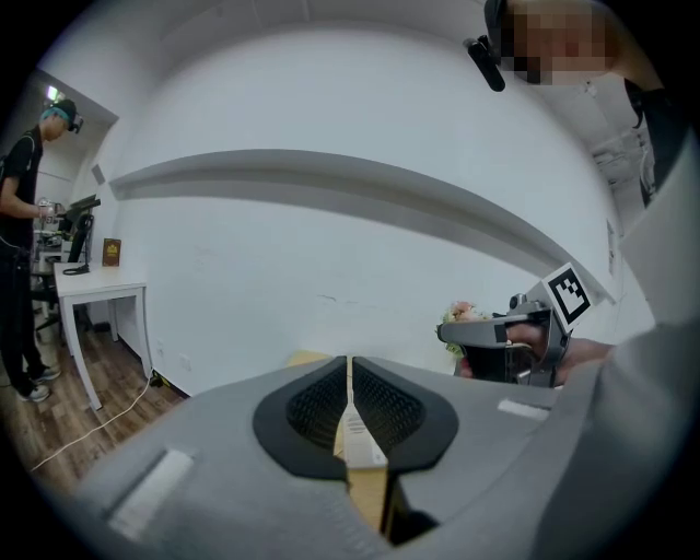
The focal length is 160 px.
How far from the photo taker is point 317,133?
0.481 m

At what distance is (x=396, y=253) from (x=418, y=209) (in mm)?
219

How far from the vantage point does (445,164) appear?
0.482 m

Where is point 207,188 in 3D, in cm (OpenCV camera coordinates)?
(-76.5, -47.9, 65.3)

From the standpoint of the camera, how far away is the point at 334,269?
668mm

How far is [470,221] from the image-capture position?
2.130 feet

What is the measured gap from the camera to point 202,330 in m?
0.689

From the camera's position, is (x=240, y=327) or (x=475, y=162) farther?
(x=240, y=327)

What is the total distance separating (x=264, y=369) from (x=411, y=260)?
2.784 ft

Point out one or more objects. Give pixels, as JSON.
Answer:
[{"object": "white desk", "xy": [101, 287]}]

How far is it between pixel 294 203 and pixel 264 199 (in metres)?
0.154

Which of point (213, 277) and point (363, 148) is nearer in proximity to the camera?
point (363, 148)

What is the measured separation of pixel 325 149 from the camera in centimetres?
48.4

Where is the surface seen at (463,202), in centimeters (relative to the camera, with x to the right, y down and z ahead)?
(47.0, -31.4, 57.6)

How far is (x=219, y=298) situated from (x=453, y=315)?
0.973 meters

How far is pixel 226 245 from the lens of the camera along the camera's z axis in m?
0.667

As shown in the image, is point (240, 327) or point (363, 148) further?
point (240, 327)

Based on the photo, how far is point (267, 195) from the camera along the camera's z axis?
65.4 centimetres
